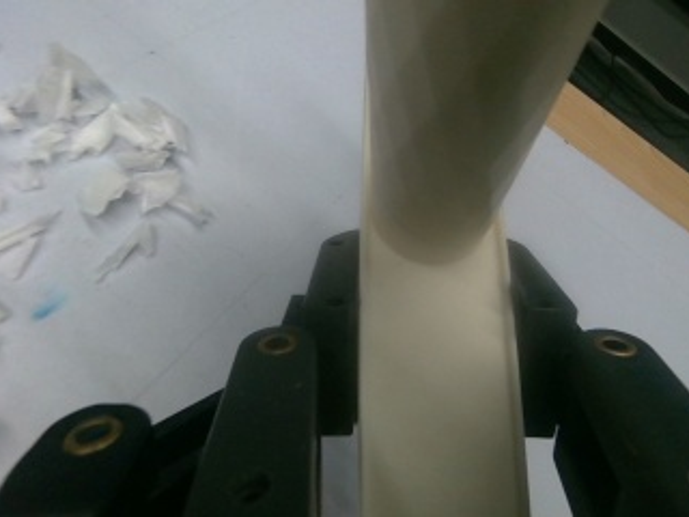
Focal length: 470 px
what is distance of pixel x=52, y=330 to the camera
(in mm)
It's about 170 mm away.
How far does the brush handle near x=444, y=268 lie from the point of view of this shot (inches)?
Estimated at 3.6 in.
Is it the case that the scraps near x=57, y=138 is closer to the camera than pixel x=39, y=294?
No.
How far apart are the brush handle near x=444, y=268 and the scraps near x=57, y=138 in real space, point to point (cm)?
Somewhere around 18.7 cm.
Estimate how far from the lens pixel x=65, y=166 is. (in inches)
Around 7.9 in.
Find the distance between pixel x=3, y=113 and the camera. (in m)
It's roughly 0.204 m from the lens.
